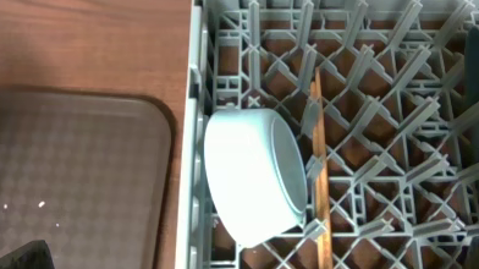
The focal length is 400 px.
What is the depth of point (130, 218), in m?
0.400
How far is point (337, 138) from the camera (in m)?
0.421
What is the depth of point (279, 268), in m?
0.374
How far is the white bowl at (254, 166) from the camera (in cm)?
31.1
